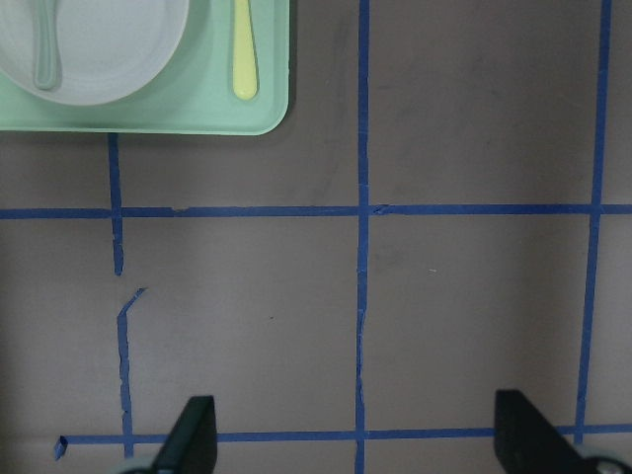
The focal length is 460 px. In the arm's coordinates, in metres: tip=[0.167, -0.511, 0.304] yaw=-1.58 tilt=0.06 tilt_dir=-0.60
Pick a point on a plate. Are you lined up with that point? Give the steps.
Plate: at (117, 43)
Where the gripper would land: (322, 279)
Gap right in the picture ≈ -0.189 m
Gap up in the picture ≈ 0.232 m
Picture right, in the arm's axes = (cos(yaw), sin(yaw)) = (cos(-1.58), sin(-1.58)) = (-0.009, -1.000)
Picture up, in the arm's axes = (-sin(yaw), cos(yaw)) = (1.000, -0.009)
Move = gap right · picture right + gap up · picture up = -0.189 · (-0.009, -1.000) + 0.232 · (1.000, -0.009) = (0.234, 0.187) m
Target = tip + move = (0.167, -0.511) + (0.234, 0.187) = (0.401, -0.324) m
Distance to move = √(0.234² + 0.187²) = 0.300 m
Lined up (within 0.02 m)? 0.300 ≥ 0.02, so no
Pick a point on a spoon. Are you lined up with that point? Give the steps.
Spoon: at (46, 63)
Where the gripper would land: (322, 279)
Gap right in the picture ≈ -0.255 m
Gap up in the picture ≈ 0.215 m
Picture right, in the arm's axes = (cos(yaw), sin(yaw)) = (cos(-1.58), sin(-1.58)) = (-0.009, -1.000)
Picture up, in the arm's axes = (-sin(yaw), cos(yaw)) = (1.000, -0.009)
Move = gap right · picture right + gap up · picture up = -0.255 · (-0.009, -1.000) + 0.215 · (1.000, -0.009) = (0.217, 0.253) m
Target = tip + move = (0.167, -0.511) + (0.217, 0.253) = (0.384, -0.258) m
Distance to move = √(0.217² + 0.253²) = 0.333 m
Lined up (within 0.02 m)? 0.333 ≥ 0.02, so no
